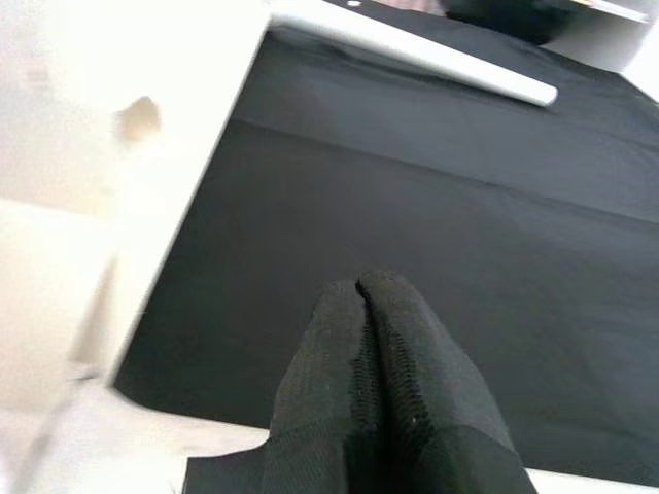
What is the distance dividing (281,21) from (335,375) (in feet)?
1.607

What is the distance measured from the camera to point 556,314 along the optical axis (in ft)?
0.850

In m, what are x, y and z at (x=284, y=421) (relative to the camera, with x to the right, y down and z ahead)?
(-0.007, 0.025, 0.060)

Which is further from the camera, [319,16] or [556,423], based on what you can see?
[319,16]

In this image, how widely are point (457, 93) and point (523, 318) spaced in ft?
1.093

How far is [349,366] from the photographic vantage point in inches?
2.58

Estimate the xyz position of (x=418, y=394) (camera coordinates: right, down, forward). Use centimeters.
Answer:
(1.2, 2.1, 6.0)

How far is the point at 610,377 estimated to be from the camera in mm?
232

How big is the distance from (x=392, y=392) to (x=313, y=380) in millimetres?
12

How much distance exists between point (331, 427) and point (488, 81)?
21.83 inches

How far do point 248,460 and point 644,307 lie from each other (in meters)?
0.327

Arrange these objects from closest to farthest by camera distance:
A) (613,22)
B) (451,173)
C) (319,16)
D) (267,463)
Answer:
(267,463) < (451,173) < (319,16) < (613,22)

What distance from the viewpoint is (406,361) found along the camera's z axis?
65mm

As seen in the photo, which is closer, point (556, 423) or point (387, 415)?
point (387, 415)

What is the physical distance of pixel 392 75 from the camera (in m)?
0.468

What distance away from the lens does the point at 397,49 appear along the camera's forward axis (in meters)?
0.495

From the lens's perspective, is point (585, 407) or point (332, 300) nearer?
point (332, 300)

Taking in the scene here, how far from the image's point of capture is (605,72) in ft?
2.637

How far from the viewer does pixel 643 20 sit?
0.788 metres

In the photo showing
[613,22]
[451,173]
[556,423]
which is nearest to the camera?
[556,423]

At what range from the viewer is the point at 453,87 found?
19.75 inches

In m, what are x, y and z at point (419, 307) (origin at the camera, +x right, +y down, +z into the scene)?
(0.016, 0.011, 0.076)

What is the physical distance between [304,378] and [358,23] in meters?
0.505
